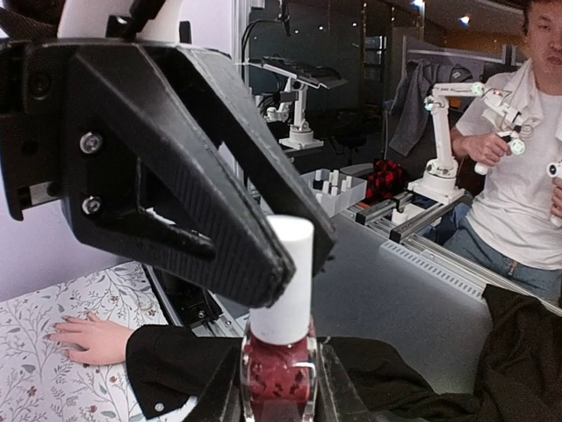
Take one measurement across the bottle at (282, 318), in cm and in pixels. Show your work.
True span: about 1.6 cm
Edge pixels: (249, 318), (311, 318)
Span in pixels = 311 - 249 = 62 px
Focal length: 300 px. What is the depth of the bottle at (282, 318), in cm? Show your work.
Distance from the camera = focal length * true span / span in pixels = 300 * 1.6 / 62 = 7.7 cm
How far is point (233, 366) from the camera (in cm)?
7.3
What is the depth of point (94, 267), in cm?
57.5
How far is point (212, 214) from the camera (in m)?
0.059
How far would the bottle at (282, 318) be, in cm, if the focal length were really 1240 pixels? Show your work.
Distance from the camera = focal length * true span / span in pixels = 1240 * 1.6 / 62 = 32.0 cm
